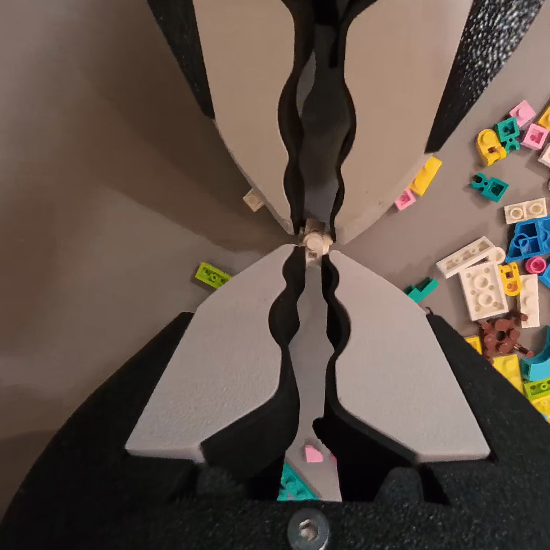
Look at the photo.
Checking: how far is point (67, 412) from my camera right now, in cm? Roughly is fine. approximately 19 centimetres
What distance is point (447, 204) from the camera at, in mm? approximately 153 millimetres
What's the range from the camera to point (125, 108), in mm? approximately 170 millimetres
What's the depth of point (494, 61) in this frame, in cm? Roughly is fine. approximately 8 centimetres
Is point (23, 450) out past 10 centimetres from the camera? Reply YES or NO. YES
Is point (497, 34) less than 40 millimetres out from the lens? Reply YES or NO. NO
